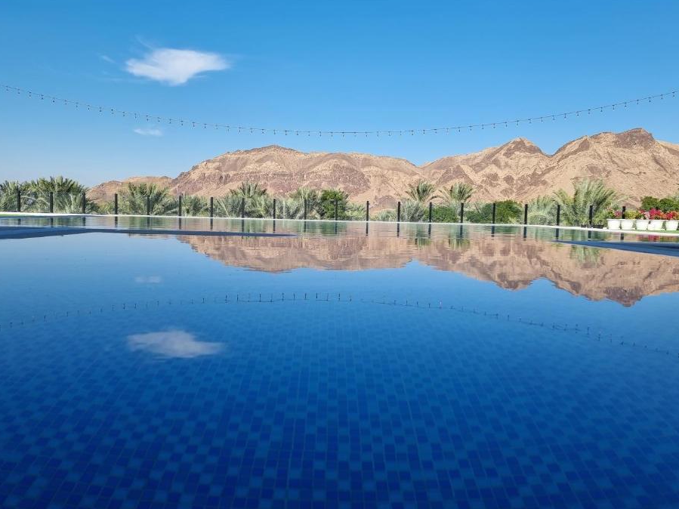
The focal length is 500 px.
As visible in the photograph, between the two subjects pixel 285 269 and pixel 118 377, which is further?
pixel 285 269

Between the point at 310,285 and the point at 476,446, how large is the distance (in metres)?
4.20

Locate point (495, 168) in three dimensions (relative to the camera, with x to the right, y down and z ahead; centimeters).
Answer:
(2415, -1349, 7902)

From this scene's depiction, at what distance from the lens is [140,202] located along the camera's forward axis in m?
30.6

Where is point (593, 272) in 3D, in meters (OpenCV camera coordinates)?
(4.11, 0.28, 8.34)

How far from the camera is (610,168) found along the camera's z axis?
224ft

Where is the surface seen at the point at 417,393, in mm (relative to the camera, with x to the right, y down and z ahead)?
(445, 801, 2934)

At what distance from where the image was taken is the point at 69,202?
29110 mm

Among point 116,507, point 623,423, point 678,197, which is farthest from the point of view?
point 678,197

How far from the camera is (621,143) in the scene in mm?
75259

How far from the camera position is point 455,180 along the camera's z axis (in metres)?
77.5

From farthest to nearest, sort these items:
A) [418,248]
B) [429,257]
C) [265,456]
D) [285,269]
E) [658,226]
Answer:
[658,226] → [418,248] → [429,257] → [285,269] → [265,456]

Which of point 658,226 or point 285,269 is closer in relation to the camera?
point 285,269

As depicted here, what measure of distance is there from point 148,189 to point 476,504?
101ft

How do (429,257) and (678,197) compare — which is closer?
(429,257)

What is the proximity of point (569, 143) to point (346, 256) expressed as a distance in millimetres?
81429

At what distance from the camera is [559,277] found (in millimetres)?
7650

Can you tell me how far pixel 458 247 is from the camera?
41.0 ft

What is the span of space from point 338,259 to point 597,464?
7.26 meters

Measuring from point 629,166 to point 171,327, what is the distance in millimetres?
78052

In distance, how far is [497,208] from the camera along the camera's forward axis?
3206cm

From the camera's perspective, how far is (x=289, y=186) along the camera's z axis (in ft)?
256

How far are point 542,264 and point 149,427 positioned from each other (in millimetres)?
8209
